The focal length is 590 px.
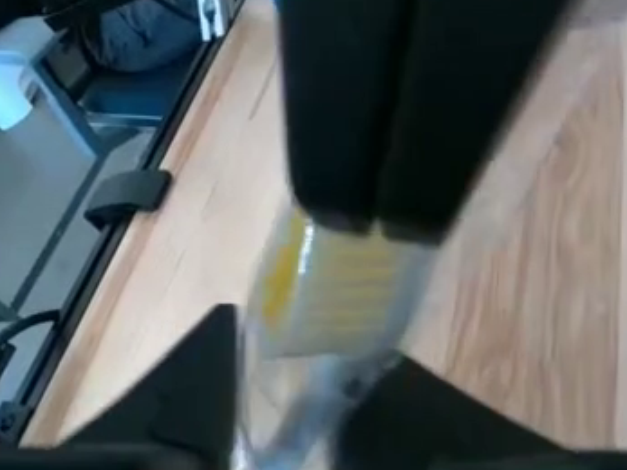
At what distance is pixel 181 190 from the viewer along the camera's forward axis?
317 millimetres

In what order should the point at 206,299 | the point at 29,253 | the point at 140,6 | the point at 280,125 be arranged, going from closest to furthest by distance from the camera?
the point at 206,299, the point at 280,125, the point at 140,6, the point at 29,253

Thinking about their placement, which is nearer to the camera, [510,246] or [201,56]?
[510,246]

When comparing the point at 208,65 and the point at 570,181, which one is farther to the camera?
the point at 208,65

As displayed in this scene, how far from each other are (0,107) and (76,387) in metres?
2.852

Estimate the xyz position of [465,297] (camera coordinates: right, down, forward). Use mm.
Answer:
(49, 21, 206)

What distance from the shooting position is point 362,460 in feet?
0.262

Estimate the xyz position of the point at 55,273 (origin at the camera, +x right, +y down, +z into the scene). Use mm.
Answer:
(-803, 122, 1727)

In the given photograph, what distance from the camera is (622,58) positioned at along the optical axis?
23.8 cm

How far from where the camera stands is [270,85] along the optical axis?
34.0cm

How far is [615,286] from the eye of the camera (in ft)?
0.616

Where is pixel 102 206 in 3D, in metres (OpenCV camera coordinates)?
(-0.126, -0.017, 0.334)

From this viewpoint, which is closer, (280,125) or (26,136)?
(280,125)

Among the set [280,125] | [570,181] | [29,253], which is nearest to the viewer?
[570,181]

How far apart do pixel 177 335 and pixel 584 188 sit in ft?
0.543

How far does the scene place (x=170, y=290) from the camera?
10.75 inches

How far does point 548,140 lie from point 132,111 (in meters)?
1.053

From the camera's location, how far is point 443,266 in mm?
217

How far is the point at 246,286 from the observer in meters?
0.253

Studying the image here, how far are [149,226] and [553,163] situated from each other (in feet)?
0.641

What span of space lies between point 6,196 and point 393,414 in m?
2.534

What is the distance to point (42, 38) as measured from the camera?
895 millimetres

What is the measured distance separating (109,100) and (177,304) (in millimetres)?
1061
